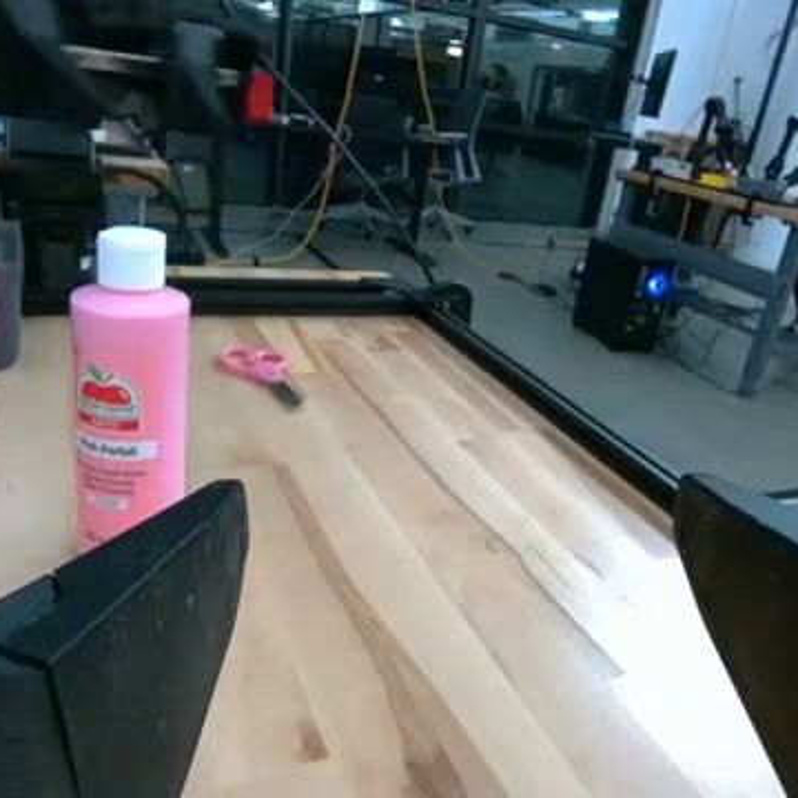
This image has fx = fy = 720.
What lateral correction lines the TCP up with the pink paint bottle at <131, 311>? (Unit: m) Format: JSON Positive means left.
Answer: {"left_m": 0.126}
What advance is still needed to bring the fingertips level with the pink paint bottle at <131, 311>? (Unit: m) Format: JSON
Answer: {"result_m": 0.192}
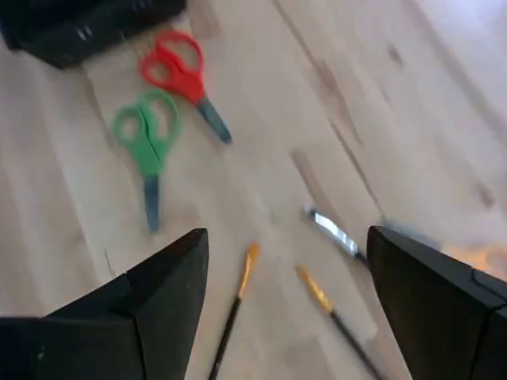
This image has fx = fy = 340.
What lateral correction lines the TCP up with the green scissors at <149, 147>? (Unit: m) Format: JSON Count left as positive.
Answer: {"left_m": 0.105}
What advance is still needed to bring the fingertips level with the green scissors at <149, 147>? (Unit: m) Format: JSON
Answer: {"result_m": 0.181}
